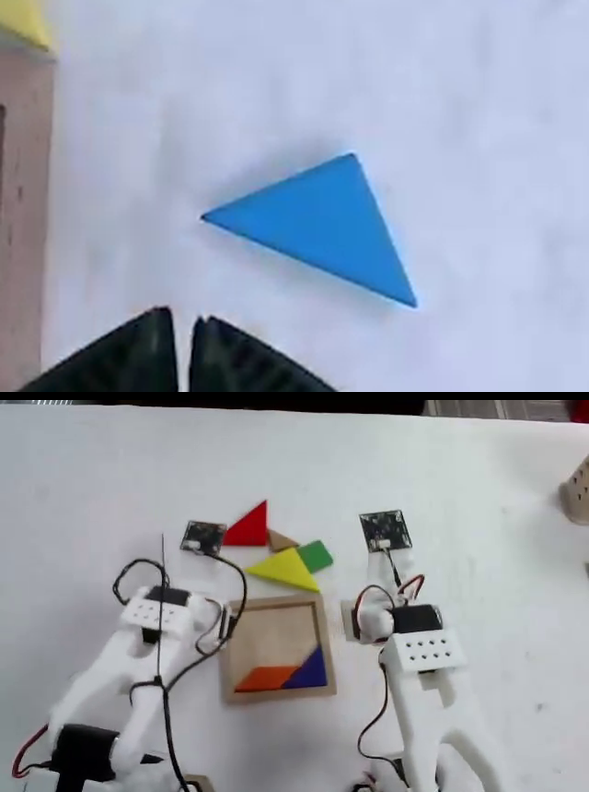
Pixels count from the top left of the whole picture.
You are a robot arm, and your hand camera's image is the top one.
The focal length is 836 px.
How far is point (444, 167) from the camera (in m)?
0.179
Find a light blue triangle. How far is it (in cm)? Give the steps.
Location: (325, 225)
Endpoints: (307, 265), (354, 153)
Size in the image = sqrt((354 - 307)**2 + (265 - 153)**2) = 121 px
True size ~ 2.5 cm
Depth = focal length * true size / size in the image = 836 * 2.5 / 121 = 17.3 cm
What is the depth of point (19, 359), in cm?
17.9
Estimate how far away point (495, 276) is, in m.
0.179
